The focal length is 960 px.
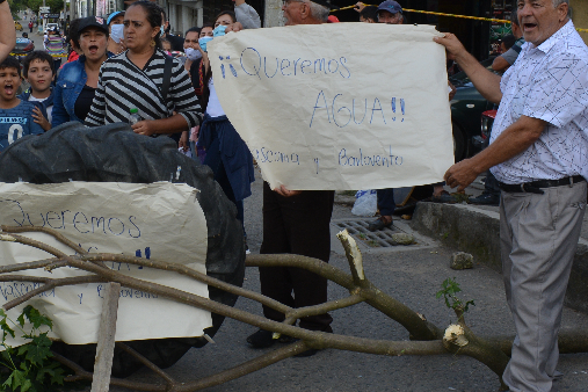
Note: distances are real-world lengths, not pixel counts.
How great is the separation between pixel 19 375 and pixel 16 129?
271 centimetres

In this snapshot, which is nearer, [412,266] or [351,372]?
[351,372]

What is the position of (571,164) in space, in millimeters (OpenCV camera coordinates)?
(1133, -141, 4245)

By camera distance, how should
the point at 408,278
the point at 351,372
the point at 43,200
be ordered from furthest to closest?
the point at 408,278, the point at 351,372, the point at 43,200

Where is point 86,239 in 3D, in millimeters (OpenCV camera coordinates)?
(-920, 197, 4222)

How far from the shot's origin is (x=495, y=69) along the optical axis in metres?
8.95

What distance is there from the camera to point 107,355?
13.4ft

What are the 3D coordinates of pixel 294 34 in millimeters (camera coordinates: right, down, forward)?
(-1, -777, 4635)

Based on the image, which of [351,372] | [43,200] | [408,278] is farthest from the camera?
[408,278]

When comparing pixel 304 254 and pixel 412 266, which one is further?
pixel 412 266

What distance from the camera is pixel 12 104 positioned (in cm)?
659

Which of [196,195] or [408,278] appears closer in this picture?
[196,195]

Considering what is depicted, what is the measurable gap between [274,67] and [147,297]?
4.13 feet

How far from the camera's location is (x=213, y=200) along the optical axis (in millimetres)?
4404

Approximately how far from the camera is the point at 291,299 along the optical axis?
18.0ft

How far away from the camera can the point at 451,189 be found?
4.33 m

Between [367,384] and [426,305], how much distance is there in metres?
1.66

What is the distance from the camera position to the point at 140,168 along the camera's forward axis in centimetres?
430

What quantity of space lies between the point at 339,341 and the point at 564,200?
1.11m

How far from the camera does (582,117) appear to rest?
14.0 ft

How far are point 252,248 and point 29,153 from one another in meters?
3.76

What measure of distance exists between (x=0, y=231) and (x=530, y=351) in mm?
2319

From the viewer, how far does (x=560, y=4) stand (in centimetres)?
424
